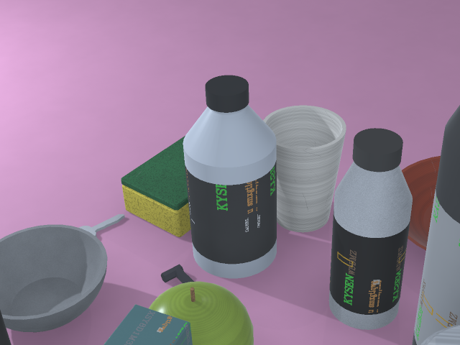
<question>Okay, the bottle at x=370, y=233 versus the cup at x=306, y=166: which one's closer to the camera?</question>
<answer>the bottle</answer>
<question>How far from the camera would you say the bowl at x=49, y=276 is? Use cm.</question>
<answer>56.2 centimetres</answer>
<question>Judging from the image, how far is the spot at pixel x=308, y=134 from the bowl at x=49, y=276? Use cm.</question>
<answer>23.7 centimetres</answer>
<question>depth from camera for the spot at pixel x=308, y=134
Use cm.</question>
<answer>60.3 centimetres</answer>
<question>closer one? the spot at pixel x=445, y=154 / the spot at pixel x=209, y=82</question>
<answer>the spot at pixel x=445, y=154</answer>
